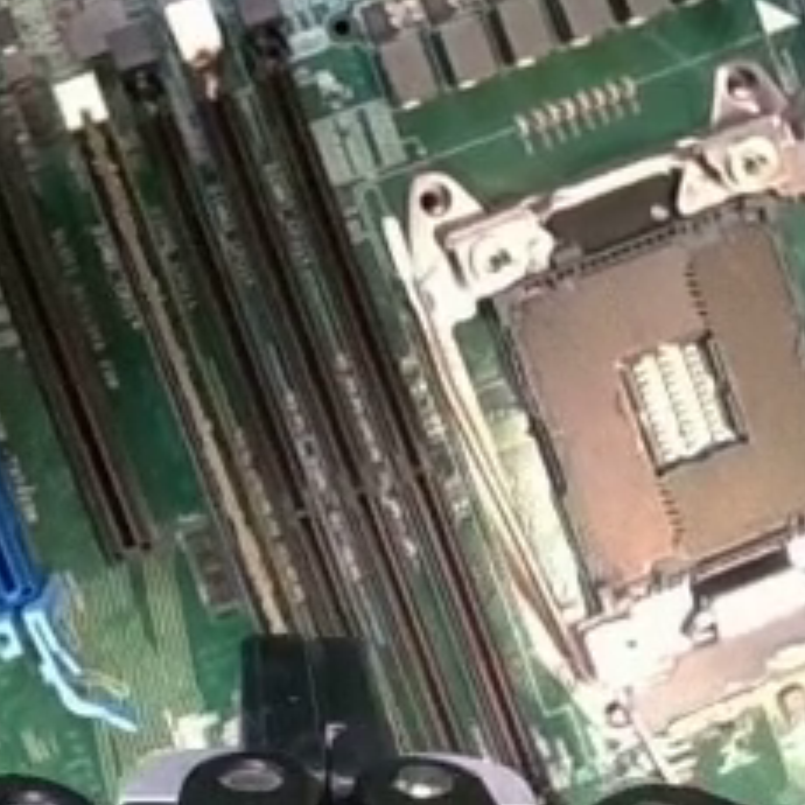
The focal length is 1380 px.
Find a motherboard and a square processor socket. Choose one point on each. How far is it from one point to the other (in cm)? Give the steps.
Motherboard: pixel (190, 176), depth ≈ 22.5 cm
Square processor socket: pixel (673, 386), depth ≈ 23.5 cm
Difference across the image ≈ 8.9 cm
Depth difference = 23.5 - 22.5 = 1.0 cm
Total distance = sqrt(difference across the image^2 + depth difference^2) = sqrt(8.9^2 + 1.0^2) = 9.0 cm
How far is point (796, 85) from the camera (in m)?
0.235
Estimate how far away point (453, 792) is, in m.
0.113
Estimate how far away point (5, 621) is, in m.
0.216
